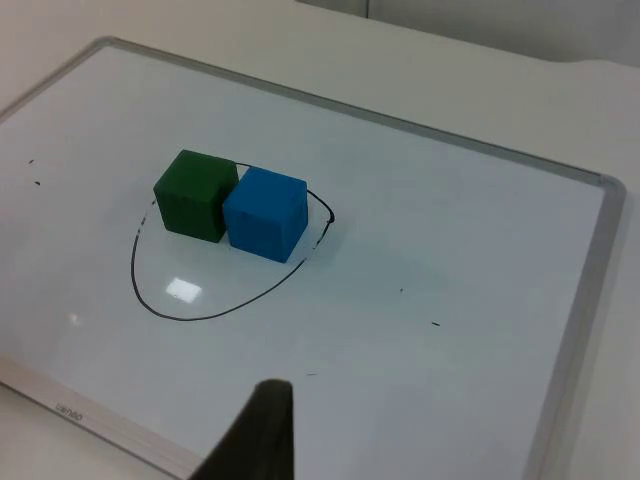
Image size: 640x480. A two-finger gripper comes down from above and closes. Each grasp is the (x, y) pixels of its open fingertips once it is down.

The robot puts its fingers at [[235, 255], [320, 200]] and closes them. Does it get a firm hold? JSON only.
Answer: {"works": true}

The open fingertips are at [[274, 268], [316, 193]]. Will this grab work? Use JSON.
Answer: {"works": true}

